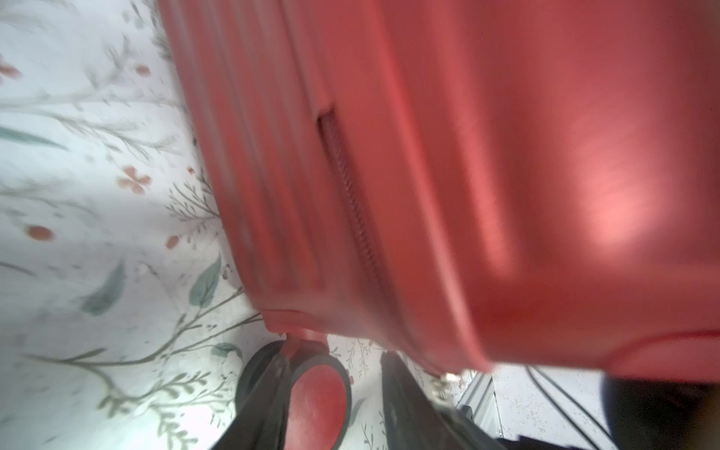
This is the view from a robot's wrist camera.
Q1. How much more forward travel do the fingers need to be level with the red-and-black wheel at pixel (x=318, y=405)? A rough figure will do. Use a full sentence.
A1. The along-axis distance from the fingertips to the red-and-black wheel at pixel (x=318, y=405) works out to 0.02 m.

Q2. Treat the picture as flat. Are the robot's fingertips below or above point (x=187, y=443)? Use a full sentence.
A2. In the picture, the robot's fingertips are above point (x=187, y=443).

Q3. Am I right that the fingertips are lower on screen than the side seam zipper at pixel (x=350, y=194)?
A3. Yes.

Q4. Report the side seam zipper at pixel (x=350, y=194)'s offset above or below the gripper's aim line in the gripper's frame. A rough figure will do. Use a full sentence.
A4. The up/down move of the end effector in its own frame that lines it up with the side seam zipper at pixel (x=350, y=194) is 0.06 m up.

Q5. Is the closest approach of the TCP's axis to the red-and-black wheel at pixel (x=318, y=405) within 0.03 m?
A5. no

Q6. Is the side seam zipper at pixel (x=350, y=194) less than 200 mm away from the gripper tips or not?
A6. yes

